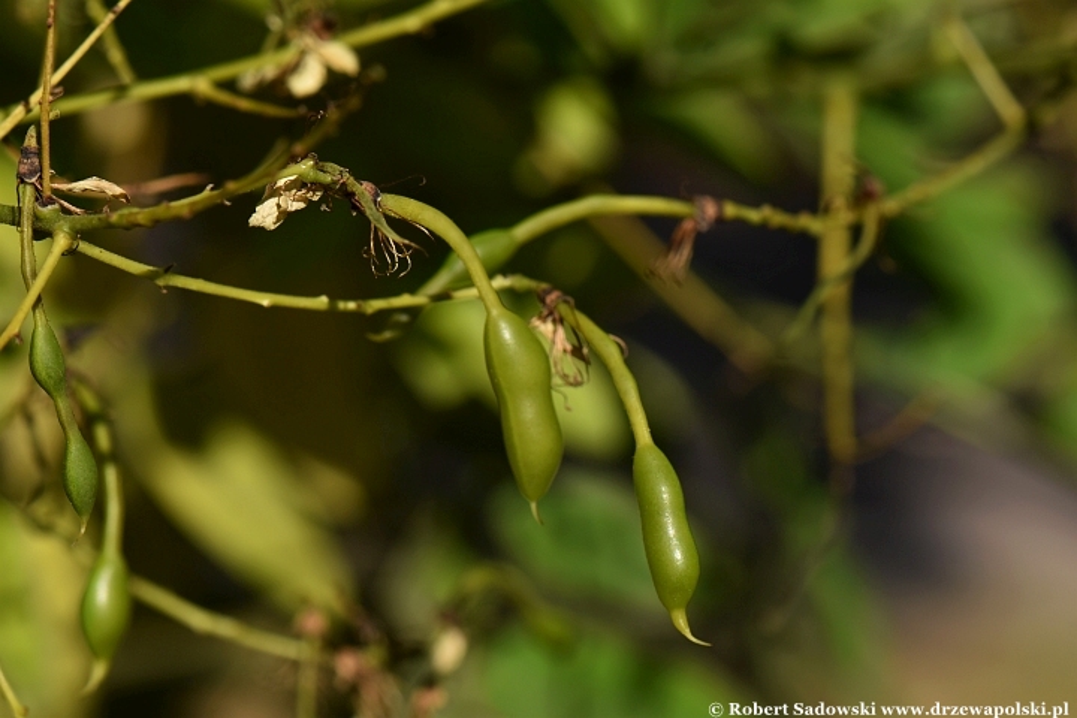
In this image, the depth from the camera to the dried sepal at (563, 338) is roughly 7.4in.
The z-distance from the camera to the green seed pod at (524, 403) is 6.6in.
